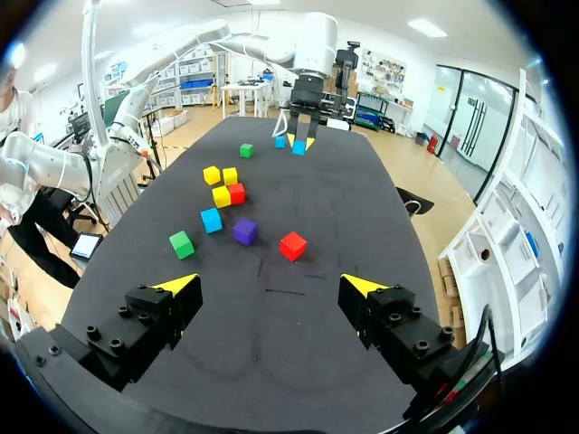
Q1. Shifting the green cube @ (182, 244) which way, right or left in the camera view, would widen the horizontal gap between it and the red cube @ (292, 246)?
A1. left

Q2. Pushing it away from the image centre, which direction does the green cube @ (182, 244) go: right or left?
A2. left

